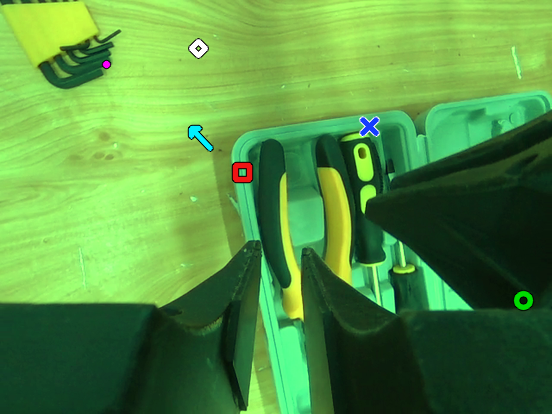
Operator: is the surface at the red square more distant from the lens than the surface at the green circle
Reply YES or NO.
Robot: YES
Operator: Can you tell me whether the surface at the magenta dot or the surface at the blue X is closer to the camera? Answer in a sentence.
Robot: Of the surface at the magenta dot and the surface at the blue X, nearest the camera position is the surface at the magenta dot.
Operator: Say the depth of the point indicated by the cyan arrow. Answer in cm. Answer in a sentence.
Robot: In this image, the depth of the point indicated by the cyan arrow is roughly 19.6 cm.
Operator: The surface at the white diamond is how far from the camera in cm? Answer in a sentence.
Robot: The depth at the surface at the white diamond is 19.4 cm.
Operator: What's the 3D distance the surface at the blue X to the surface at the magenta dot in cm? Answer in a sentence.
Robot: Measured in 3D, the distance from the surface at the blue X to the surface at the magenta dot is 15.2 cm.
